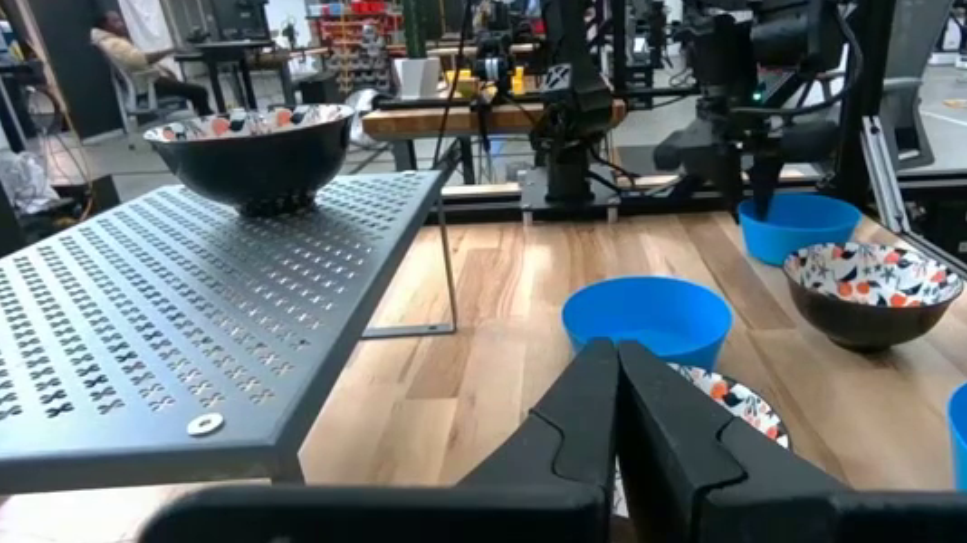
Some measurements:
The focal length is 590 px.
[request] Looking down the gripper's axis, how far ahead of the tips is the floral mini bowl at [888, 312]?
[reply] It's 26.0 cm.
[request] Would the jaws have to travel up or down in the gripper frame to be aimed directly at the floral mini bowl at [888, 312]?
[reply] It's down.
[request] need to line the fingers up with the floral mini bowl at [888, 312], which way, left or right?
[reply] Easy: right.
